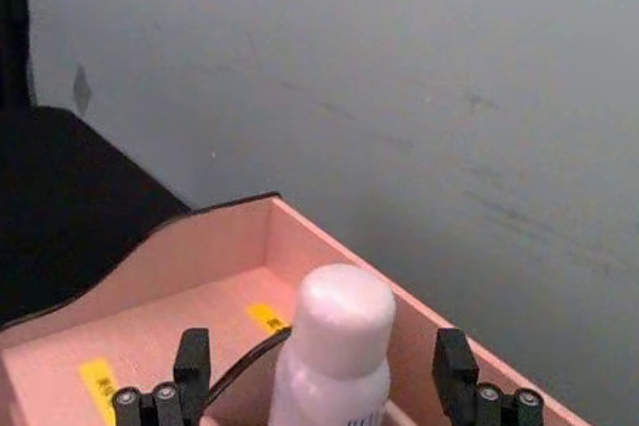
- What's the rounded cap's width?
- ~1.3 inches
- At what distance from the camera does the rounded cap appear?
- ~7.5 inches
